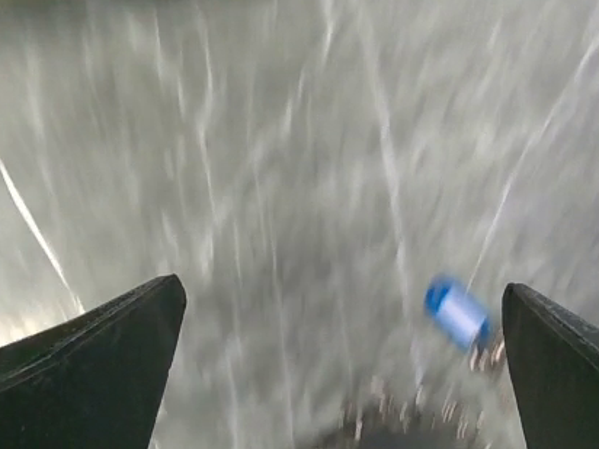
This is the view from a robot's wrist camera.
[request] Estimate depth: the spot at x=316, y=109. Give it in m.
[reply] It's 0.331 metres away.
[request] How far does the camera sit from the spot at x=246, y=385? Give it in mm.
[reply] Estimated at 296 millimetres.
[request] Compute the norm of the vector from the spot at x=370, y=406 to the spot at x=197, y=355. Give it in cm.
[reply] Just about 9.7 centimetres.
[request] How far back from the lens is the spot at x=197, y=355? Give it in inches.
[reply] The depth is 11.5 inches.
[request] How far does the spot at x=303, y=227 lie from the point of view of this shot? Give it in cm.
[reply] Around 31.7 centimetres.
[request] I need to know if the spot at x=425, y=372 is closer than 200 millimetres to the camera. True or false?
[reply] False
